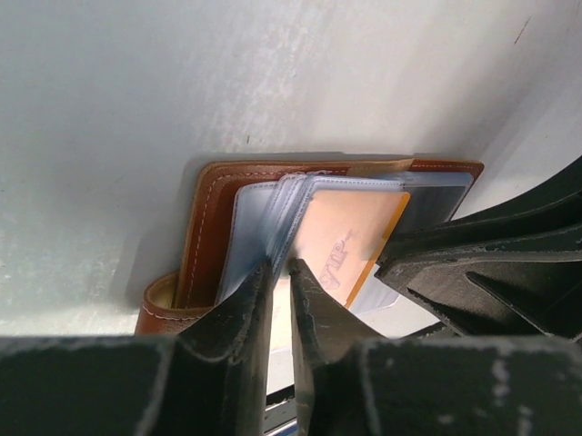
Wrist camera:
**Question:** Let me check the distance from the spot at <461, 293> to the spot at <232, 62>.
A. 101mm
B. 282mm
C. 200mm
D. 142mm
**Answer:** D

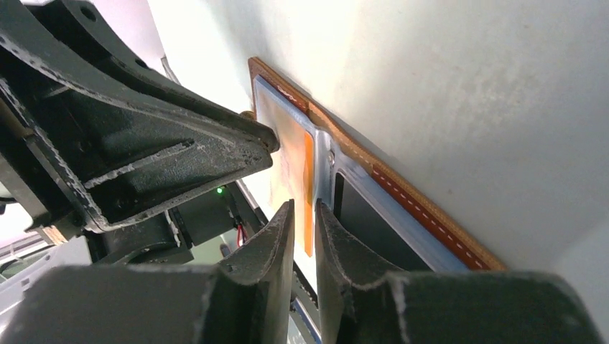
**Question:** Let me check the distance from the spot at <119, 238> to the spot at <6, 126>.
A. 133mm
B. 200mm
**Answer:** B

